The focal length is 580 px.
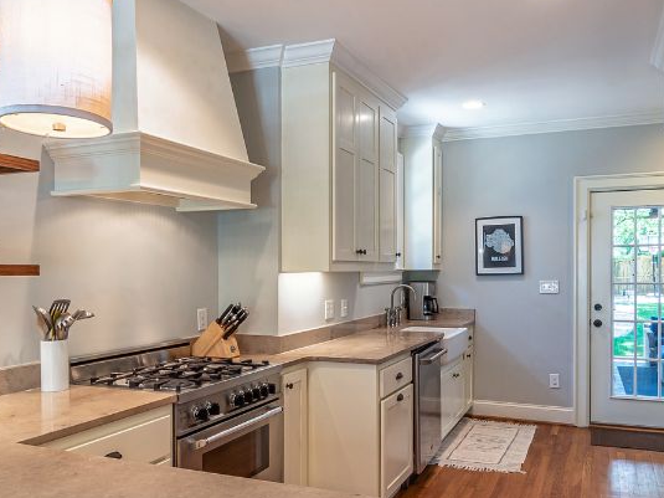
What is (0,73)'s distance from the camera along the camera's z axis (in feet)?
3.63

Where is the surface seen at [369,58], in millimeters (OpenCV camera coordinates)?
(227, -1127, 3425)

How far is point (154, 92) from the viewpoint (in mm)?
2519

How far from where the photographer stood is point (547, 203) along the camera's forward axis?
16.0ft

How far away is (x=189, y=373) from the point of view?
2.72 m

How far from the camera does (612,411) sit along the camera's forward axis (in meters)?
4.65

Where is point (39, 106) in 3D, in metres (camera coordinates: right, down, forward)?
(-0.51, -0.25, 1.07)

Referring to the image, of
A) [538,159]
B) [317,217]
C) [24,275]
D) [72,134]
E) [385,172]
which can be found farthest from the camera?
[538,159]

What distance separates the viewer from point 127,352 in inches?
111

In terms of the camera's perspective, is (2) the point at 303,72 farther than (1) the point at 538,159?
No

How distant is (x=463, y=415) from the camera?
4915mm

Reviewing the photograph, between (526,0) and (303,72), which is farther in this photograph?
(303,72)

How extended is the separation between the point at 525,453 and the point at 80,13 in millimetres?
4003

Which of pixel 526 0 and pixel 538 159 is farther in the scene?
pixel 538 159

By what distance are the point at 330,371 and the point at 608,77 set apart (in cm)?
260

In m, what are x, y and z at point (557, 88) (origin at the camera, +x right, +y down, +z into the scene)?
(1.59, -1.12, 3.94)

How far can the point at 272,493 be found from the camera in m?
1.20

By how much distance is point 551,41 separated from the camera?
308cm

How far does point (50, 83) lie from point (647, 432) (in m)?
4.87

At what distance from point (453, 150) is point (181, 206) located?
9.72 ft

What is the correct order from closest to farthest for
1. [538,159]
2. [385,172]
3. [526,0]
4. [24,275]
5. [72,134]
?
[72,134] < [24,275] < [526,0] < [385,172] < [538,159]

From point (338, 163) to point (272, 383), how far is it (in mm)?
1304

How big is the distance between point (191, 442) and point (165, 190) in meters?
1.03
